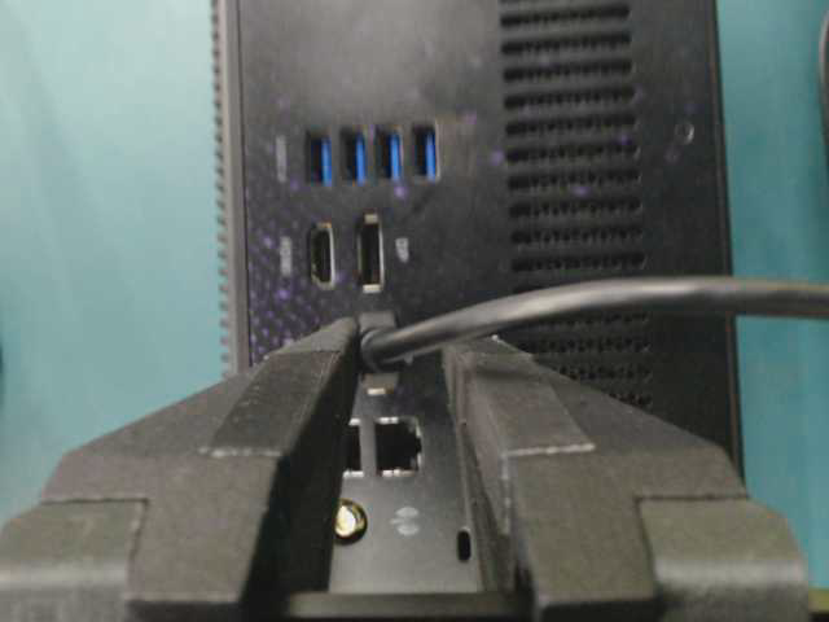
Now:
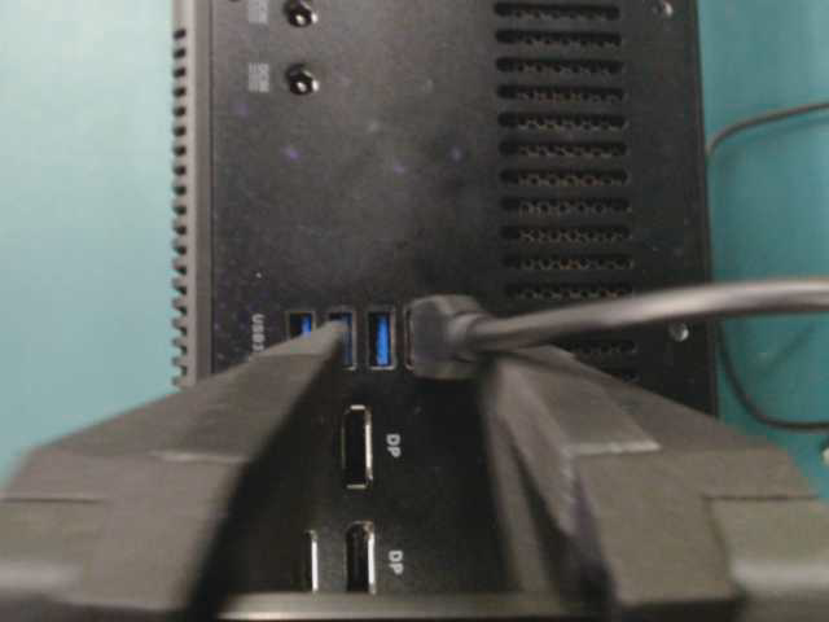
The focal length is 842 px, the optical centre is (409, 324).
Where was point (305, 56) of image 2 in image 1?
out of view
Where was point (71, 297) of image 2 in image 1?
[211, 200]
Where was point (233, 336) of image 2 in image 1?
[261, 157]
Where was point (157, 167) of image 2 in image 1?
hidden
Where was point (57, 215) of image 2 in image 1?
[197, 129]
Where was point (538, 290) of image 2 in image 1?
[538, 101]
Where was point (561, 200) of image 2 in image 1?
[559, 12]
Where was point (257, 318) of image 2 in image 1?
[280, 141]
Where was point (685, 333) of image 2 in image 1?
[689, 132]
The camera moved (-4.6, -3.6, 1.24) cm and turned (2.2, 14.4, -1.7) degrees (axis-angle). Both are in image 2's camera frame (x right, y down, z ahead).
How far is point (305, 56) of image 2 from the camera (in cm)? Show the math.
Same point in image 1: out of view, so can't triangulate
Depth ≈ 17.7 cm
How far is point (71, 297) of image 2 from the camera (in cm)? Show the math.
Same point in image 1: (211, 200)
Lens distortion: small
Corrected for the turn = (211, 200) rotated by (-2.2, -14.4, 1.7) degrees = (-26, 213)
Parallax in x = -26 - 71 = -97 px
Pixels from centre = -26 - 409 = -435 px
Depth = (focal length · move right - pixels from centre · move ahead) / parallax = (842 · (-4.6) - (-435) · 1.24) / (-97) = (-3873.2 - (-539.4)) / (-97) = -3333.8 / (-97) = 34.4 cm
